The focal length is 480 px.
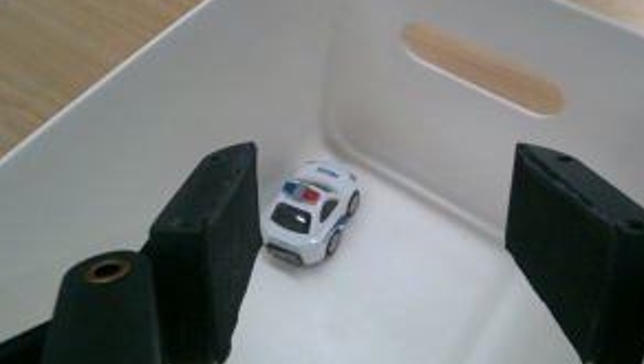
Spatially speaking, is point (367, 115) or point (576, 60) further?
point (367, 115)

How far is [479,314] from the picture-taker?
0.26m

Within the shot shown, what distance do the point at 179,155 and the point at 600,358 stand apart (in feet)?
0.61

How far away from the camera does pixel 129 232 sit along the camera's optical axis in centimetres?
22.0

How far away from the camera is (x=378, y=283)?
274mm

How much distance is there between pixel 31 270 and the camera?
0.622 feet

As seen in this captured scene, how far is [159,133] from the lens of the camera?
204 mm

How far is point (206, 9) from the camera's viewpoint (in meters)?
0.19

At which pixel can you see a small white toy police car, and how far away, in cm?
(312,210), 26.1 cm

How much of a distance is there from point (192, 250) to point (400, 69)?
0.20m

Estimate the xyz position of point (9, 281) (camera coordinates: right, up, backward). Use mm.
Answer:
(-115, -36, -184)

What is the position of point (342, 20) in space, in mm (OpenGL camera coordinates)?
(11, 83, -241)

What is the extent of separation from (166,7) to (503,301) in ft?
1.17

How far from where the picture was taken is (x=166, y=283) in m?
0.07

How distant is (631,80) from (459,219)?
136mm

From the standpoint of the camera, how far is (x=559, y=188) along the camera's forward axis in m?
0.08

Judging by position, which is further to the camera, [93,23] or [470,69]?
[93,23]

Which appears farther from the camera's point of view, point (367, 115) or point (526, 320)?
point (367, 115)
